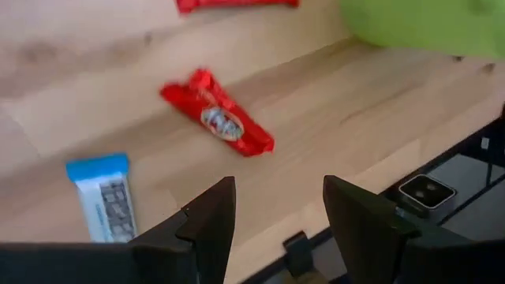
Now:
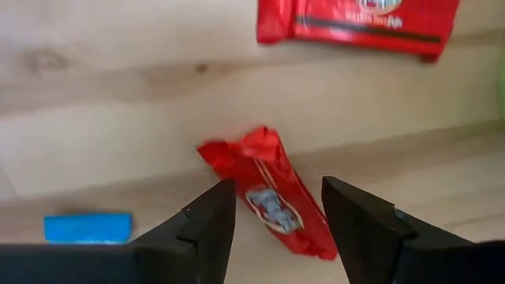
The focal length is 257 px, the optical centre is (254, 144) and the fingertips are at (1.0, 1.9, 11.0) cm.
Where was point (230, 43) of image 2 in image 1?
[161, 17]
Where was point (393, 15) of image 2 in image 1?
out of view
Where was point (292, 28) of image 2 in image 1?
out of view
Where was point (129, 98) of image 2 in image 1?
[106, 67]
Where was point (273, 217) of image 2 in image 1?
[223, 128]
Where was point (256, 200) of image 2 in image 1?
[208, 119]
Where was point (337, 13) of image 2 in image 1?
out of view
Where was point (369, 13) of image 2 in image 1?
out of view
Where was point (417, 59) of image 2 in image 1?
[285, 6]
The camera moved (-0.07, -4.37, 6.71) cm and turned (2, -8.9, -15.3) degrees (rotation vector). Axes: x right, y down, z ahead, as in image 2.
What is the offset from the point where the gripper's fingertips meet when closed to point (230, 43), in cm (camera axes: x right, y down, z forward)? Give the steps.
Same point in image 1: (161, 17)
Lens distortion: small, but the point shifts too little to triangulate reliably
Depth ≈ 10.8 cm
Right of the camera = (x − centre x) × depth / focal length = (230 − 254) × 10.8 / 257 = -1.0 cm
Down from the camera = (y − centre y) × depth / focal length = (43 − 144) × 10.8 / 257 = -4.2 cm
Offset = (right, down, depth) − fingertips = (-1.0, -4.2, 10.8) − (1.0, 1.9, 11.0) = (-2.0, -6.1, -0.2) cm
Would closing now pinch that exact spot? no
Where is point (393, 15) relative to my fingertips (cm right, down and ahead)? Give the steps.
Same point in image 1: out of view, so can't triangulate
Depth ≈ 10.4 cm
Right of the camera = (x − centre x) × depth / focal length = (393 − 254) × 10.4 / 257 = 5.6 cm
Down from the camera = (y − centre y) × depth / focal length = (15 − 144) × 10.4 / 257 = -5.2 cm
Offset = (right, down, depth) − fingertips = (5.6, -5.2, 10.4) − (1.0, 1.9, 11.0) = (4.6, -7.1, -0.6) cm
Would closing now pinch that exact spot? no
